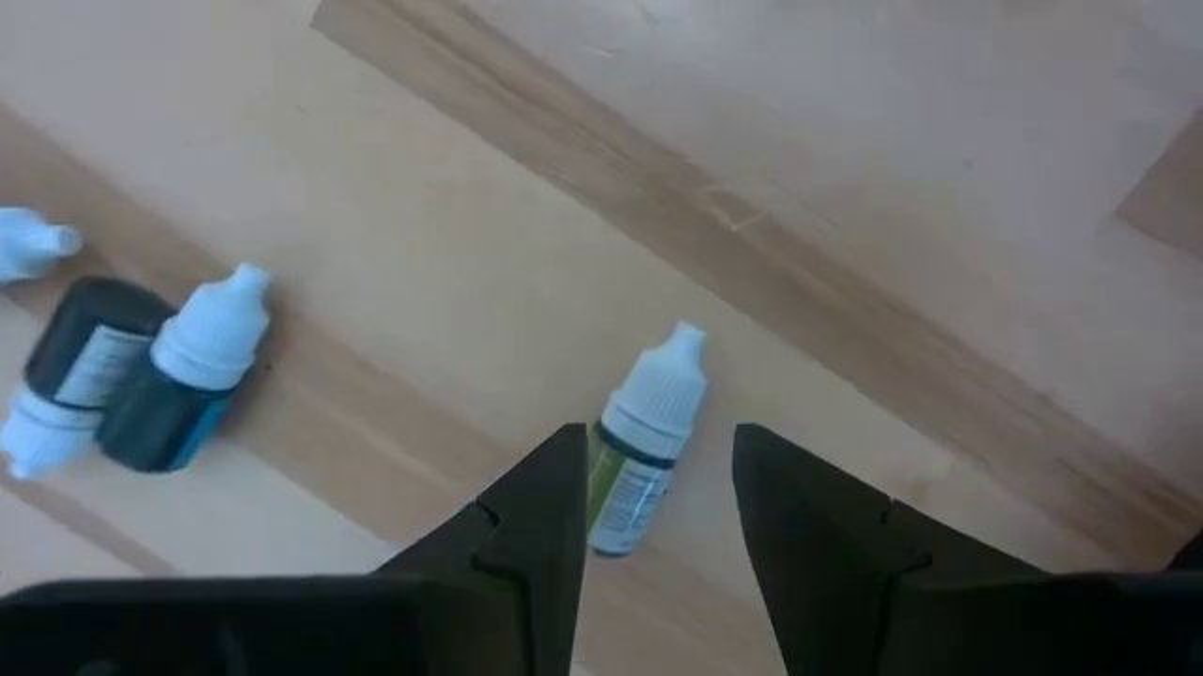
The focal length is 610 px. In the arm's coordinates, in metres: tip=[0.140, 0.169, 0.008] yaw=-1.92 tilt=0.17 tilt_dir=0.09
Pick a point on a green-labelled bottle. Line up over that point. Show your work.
Green-labelled bottle: at (640, 451)
Where the gripper would land: (661, 424)
Gap right in the picture ≈ -0.004 m
Gap up in the picture ≈ -0.006 m
Picture right, in the arm's axes = (cos(yaw), sin(yaw)) = (cos(-1.92), sin(-1.92)) = (-0.342, -0.940)
Picture up, in the arm's axes = (-sin(yaw), cos(yaw)) = (0.940, -0.342)
Move = gap right · picture right + gap up · picture up = -0.004 · (-0.342, -0.940) + (-0.006) · (0.940, -0.342) = (-0.004, 0.006) m
Target = tip + move = (0.140, 0.169) + (-0.004, 0.006) = (0.136, 0.175) m
Length of the move = √((-0.004)² + 0.006²) = 0.007 m
Lined up before moving (within 0.02 m)? 0.007 < 0.02, so yes
